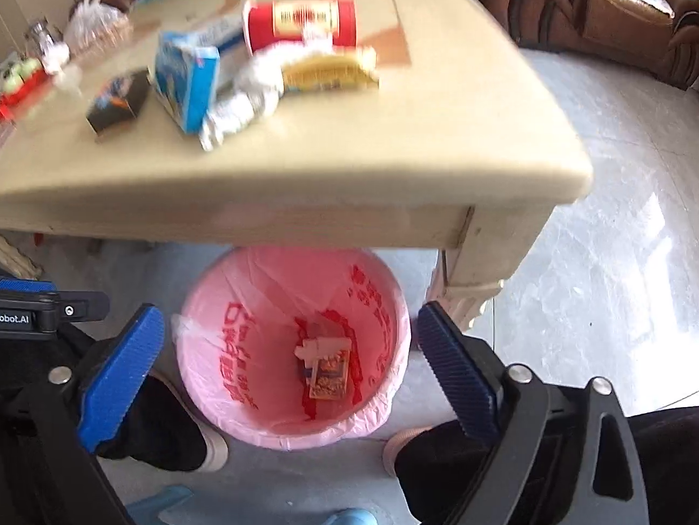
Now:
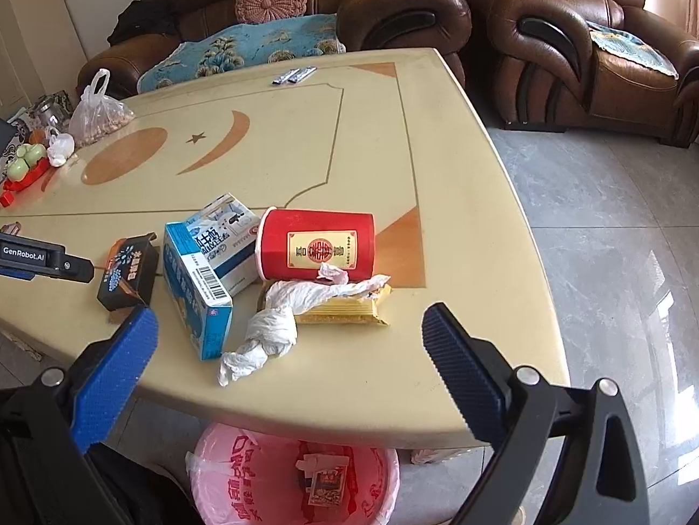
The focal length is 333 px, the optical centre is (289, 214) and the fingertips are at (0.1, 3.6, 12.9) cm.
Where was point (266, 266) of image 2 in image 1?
[253, 37]
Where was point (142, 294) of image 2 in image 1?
[132, 105]
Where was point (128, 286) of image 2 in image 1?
[118, 98]
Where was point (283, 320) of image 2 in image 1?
[270, 63]
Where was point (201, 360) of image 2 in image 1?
[185, 134]
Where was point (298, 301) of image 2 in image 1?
[284, 52]
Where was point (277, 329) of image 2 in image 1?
[263, 73]
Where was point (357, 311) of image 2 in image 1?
[343, 63]
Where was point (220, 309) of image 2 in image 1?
[207, 61]
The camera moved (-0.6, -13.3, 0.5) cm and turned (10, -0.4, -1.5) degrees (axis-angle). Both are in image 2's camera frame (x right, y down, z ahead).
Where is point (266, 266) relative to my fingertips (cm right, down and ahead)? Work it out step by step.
Same point in image 1: (253, 37)
Lens distortion: too large to triangulate
Depth: about 23.8 cm
Right of the camera = (x - centre x) * depth / focal length = (266 - 289) * 23.8 / 333 = -1.6 cm
Down from the camera = (y - centre y) * depth / focal length = (266 - 214) * 23.8 / 333 = 3.7 cm
From the fingertips = (right, down, depth) - fingertips = (-1.6, 3.7, 23.8) - (0.1, 3.6, 12.9) = (-1.7, 0.1, 10.9) cm
Between the fingers? no
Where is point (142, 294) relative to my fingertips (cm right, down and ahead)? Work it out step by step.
Same point in image 1: (132, 105)
Lens distortion: too large to triangulate
Depth: about 28.8 cm
Right of the camera: about -13.9 cm
Down from the camera: about 7.6 cm
From the fingertips = (right, down, depth) - fingertips = (-13.9, 7.6, 28.8) - (0.1, 3.6, 12.9) = (-14.0, 4.0, 15.9) cm
Between the fingers? no
